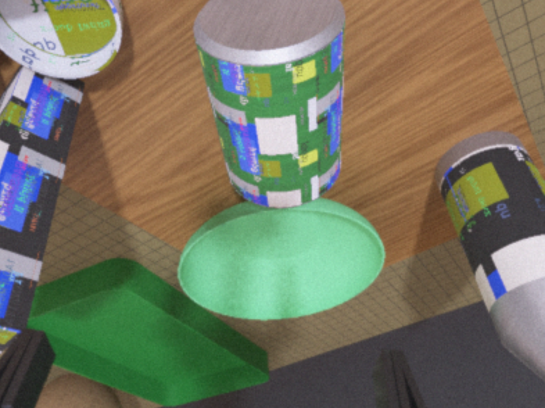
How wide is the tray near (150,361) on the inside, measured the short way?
17.1 centimeters
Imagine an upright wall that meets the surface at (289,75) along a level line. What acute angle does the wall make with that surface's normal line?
9 degrees
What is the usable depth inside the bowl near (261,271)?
4.1 centimeters
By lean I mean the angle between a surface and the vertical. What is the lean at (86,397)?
22 degrees
